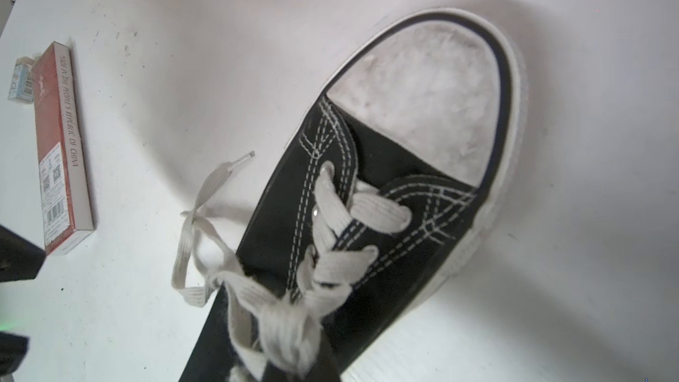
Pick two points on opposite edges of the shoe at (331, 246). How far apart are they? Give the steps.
Physical span ≈ 7.5 cm
Edges: (272, 175), (393, 321)
Span in the image = √((393 − 272)² + (321 − 175)²) = 190 px
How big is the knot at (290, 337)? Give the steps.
Physical span ≈ 1.6 cm
Edges: (258, 327), (319, 347)
Span in the image = √((319 − 258)² + (347 − 327)²) = 64 px
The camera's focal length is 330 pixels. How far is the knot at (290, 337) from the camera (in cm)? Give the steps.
Depth = focal length × physical span / span in the image = 330 × 1.6 / 64 = 8.2 cm
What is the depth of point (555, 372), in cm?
11.6
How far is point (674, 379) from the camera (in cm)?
10.3
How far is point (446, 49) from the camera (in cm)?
11.1
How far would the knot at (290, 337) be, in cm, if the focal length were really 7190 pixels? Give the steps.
Depth = focal length × physical span / span in the image = 7190 × 1.6 / 64 = 179.8 cm
